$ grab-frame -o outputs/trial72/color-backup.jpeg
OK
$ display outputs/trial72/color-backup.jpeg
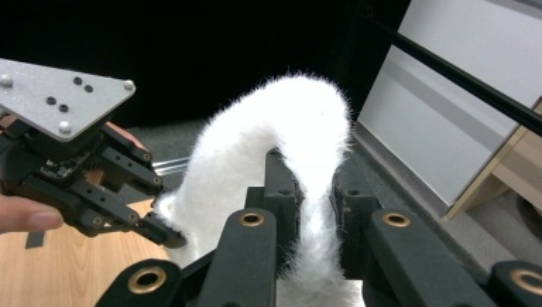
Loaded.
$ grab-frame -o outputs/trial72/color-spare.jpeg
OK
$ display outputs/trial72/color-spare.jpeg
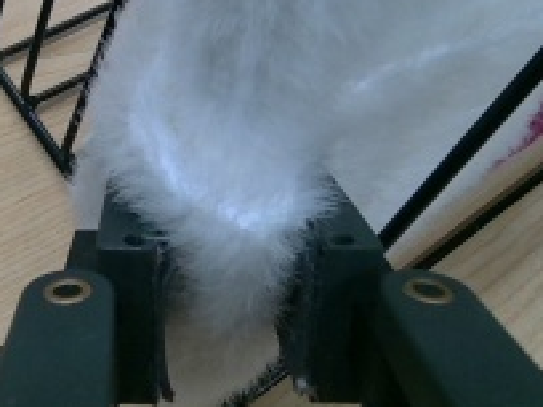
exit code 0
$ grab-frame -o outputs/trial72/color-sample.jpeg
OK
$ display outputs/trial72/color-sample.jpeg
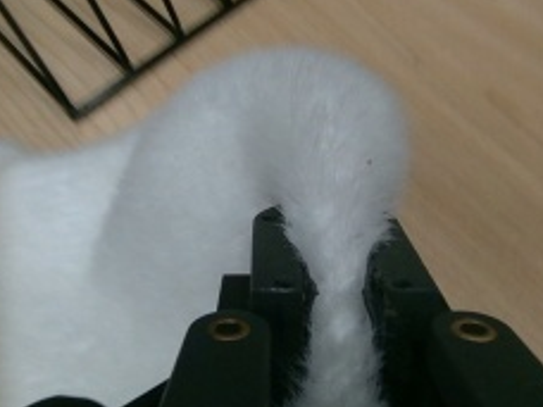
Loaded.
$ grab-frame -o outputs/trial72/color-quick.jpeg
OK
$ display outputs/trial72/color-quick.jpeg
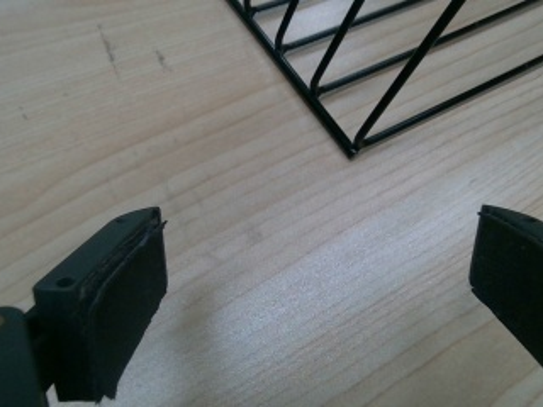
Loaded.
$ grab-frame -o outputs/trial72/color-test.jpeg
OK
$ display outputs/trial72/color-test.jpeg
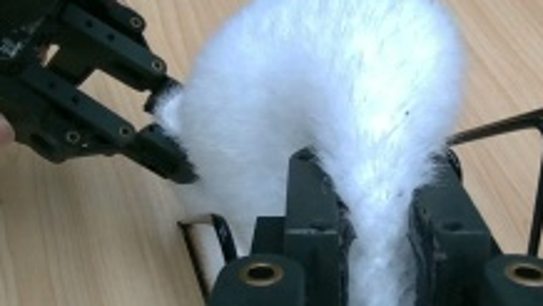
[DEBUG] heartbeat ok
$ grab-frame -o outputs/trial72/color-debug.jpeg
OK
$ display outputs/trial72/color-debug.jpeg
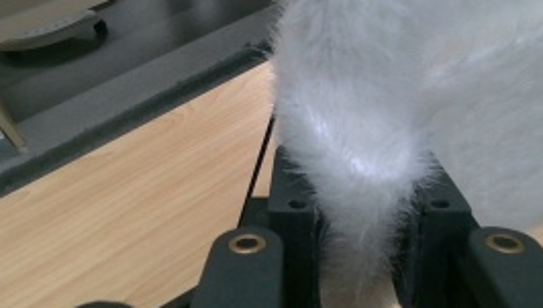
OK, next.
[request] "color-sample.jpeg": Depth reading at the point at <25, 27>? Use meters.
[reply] 0.26
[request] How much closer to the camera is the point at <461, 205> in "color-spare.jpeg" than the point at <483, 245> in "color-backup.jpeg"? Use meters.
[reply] 1.15
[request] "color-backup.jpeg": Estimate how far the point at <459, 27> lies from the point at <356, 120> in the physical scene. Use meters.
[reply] 0.74
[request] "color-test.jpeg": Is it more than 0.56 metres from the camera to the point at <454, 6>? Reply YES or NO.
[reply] NO
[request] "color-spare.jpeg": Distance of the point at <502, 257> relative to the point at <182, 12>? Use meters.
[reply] 0.15
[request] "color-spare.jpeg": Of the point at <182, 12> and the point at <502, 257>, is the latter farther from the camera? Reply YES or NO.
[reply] YES
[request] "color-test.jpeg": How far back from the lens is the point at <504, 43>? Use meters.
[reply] 0.42
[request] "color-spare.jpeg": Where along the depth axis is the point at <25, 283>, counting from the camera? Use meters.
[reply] 0.17
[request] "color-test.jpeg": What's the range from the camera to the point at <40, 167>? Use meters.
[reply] 0.34
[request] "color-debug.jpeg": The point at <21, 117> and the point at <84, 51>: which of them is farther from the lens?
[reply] point at <84, 51>
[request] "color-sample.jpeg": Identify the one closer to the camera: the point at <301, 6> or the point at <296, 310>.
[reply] point at <296, 310>
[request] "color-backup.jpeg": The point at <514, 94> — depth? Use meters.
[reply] 1.06
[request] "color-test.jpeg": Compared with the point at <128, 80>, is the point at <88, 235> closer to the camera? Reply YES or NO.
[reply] NO
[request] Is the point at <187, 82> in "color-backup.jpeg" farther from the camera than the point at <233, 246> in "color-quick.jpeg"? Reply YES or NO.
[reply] YES
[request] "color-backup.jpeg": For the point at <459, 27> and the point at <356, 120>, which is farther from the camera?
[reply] point at <356, 120>
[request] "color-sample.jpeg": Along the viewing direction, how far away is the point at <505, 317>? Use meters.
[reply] 0.20
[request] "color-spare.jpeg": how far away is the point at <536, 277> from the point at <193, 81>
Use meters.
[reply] 0.15
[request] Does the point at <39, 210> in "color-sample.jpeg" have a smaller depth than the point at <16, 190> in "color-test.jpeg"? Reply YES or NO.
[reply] YES
